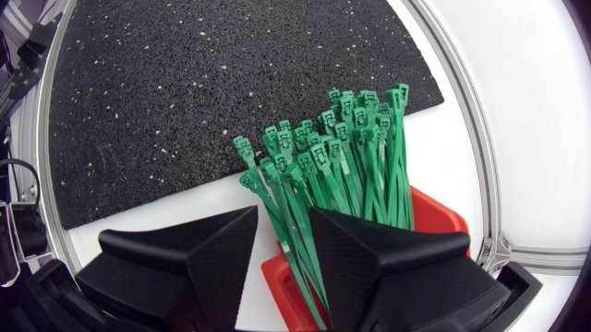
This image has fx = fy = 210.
Say the depth of the red box near [434, 217]. Answer in inches. Reply in plain English.
Answer:
It's roughly 5.3 inches from the lens.
How far apart are the red box near [434, 217] and the surface at [286, 274] in real space, point to point (inches)? Reply in plain English.
Answer:
My estimate is 4.9 inches.
Next: the surface at [207, 208] or the surface at [278, 269], which is closer to the camera? Reply in plain English.
Answer:
It looks like the surface at [278, 269] is nearer.
The surface at [348, 125] and the surface at [391, 60]: how much farther off is the second one (inches)? Reply in plain English.
Answer:
Around 4.9 inches, I think.
Depth-wise, the surface at [136, 84] or the surface at [389, 152]: which comes first? Reply in plain English.
Answer:
Looks like the surface at [389, 152].
What's the camera's distance to the surface at [286, 274] (inches)? Reply in plain English.
Answer:
Looks like 5.3 inches.
Not the pixel distance, the real one: how far is the surface at [136, 84] from the surface at [207, 208] (inches)? Reply in plain English.
Answer:
That's roughly 6.3 inches.
